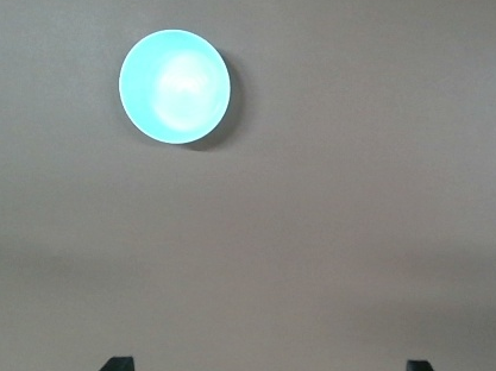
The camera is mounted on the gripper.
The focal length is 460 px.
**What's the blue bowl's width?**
Roughly 11.8 cm

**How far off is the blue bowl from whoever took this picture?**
Roughly 52.6 cm

